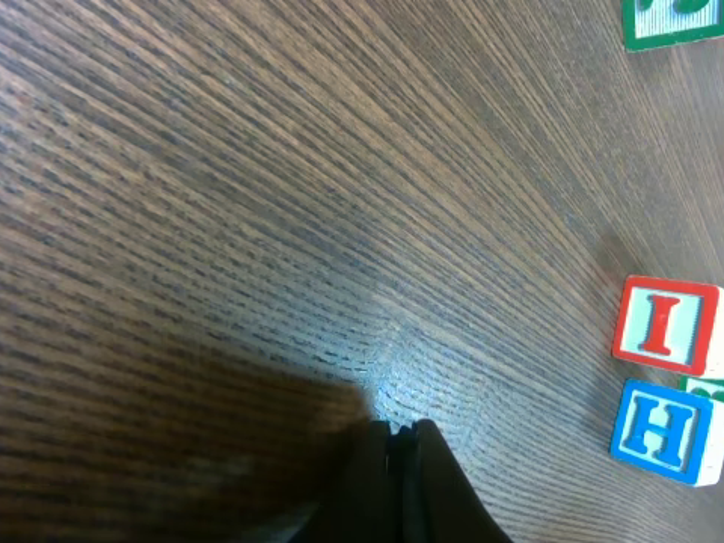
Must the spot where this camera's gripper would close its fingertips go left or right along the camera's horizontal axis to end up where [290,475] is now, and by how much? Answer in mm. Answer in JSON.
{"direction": "left", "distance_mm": 19}

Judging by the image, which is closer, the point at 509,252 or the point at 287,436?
the point at 287,436

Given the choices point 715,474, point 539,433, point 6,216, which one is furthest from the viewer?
point 715,474

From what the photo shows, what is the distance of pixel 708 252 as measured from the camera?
220 millimetres

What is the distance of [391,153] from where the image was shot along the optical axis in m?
0.092

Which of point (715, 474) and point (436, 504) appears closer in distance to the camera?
point (436, 504)

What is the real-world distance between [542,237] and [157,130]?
9.7 centimetres

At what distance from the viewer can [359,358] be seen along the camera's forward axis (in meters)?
0.093

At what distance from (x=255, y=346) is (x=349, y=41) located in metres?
0.053

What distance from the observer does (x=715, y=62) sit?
0.197 m

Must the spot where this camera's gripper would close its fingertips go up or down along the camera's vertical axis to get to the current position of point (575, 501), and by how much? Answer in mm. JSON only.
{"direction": "down", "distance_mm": 45}

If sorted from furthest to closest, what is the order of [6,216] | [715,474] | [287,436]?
[715,474]
[287,436]
[6,216]

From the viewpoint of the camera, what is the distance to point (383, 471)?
72 mm

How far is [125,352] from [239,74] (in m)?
0.042

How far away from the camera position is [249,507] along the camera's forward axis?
8.2 centimetres

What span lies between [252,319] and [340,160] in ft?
0.100

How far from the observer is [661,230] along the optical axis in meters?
0.179

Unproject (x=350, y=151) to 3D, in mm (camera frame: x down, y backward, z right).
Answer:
(-21, -86, -2)

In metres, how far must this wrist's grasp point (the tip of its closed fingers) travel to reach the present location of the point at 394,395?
0.010

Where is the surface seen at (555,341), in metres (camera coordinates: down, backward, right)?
(0.020, -0.139, 0.057)

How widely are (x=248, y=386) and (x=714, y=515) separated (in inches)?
14.00

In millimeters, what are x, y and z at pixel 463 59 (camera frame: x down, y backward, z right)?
(-44, -101, 21)

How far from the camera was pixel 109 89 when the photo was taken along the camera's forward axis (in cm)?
6.3

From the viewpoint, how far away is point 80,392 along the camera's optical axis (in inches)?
2.56

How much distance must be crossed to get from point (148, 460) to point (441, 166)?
7.3 cm

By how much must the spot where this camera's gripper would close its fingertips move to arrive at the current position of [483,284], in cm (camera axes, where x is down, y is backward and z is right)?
(-3.1, -1.9, 2.2)

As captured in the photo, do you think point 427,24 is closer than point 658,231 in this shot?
Yes
